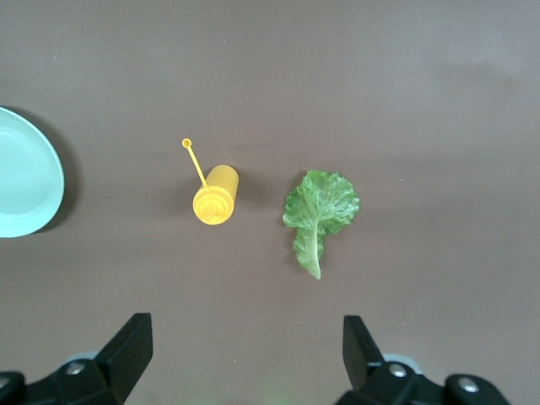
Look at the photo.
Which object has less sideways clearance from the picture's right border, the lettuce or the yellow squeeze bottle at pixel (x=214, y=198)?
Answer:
the lettuce
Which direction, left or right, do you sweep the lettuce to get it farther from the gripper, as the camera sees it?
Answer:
right
